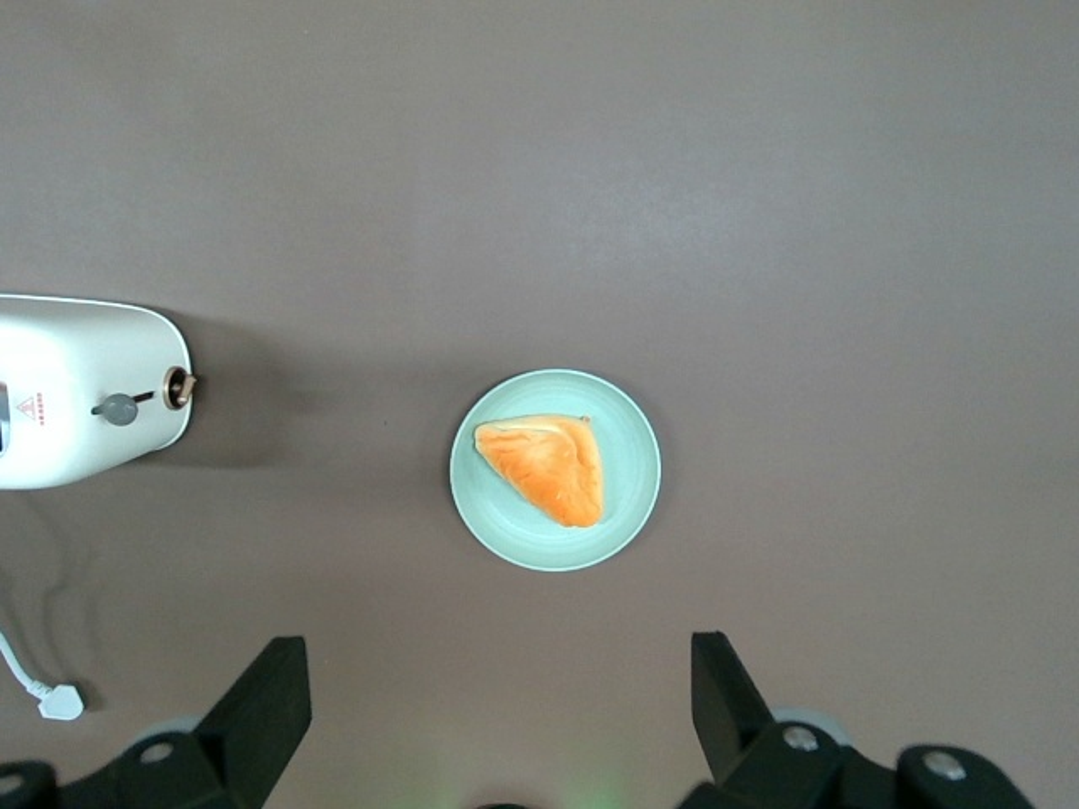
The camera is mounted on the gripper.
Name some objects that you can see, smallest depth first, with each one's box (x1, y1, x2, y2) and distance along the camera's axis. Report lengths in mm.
1. bread slice: [474, 415, 604, 528]; 589 mm
2. light green plate: [450, 369, 661, 571]; 632 mm
3. white power plug: [0, 632, 84, 721]; 658 mm

